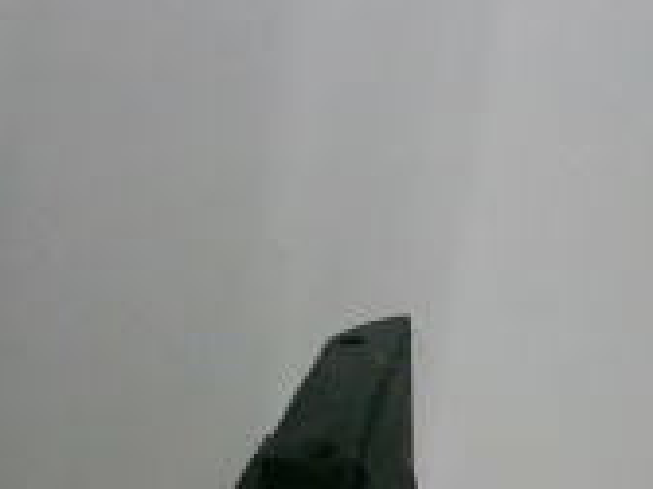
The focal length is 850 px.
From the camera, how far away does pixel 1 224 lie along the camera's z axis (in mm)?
170

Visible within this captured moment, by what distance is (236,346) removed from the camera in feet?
0.633

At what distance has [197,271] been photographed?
188 millimetres

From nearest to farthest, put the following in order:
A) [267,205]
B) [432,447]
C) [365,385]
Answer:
1. [365,385]
2. [267,205]
3. [432,447]

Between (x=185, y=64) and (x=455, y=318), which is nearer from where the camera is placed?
(x=185, y=64)

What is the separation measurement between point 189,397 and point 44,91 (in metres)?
0.065

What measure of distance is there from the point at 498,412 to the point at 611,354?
5.2 cm

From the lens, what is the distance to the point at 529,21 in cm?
23.7

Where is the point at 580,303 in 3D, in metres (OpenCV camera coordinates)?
(0.078, 0.018, 0.252)

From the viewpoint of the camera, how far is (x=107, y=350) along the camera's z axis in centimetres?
17.9

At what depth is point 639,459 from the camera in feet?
0.886

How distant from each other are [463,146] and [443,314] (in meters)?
0.045

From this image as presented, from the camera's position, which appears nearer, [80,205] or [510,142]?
[80,205]

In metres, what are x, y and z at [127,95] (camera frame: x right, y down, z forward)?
(-0.037, -0.028, 0.180)

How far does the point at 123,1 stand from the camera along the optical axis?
0.180m

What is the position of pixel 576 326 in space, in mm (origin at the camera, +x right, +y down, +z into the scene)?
(76, 25, 251)

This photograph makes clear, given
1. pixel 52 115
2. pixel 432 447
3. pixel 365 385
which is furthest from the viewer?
pixel 432 447

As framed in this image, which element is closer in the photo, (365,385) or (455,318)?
(365,385)

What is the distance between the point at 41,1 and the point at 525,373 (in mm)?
150

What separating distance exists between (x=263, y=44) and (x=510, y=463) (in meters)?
0.131

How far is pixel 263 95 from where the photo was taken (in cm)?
19.5

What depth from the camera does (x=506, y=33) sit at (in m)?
0.232

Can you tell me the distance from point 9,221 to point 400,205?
0.087m
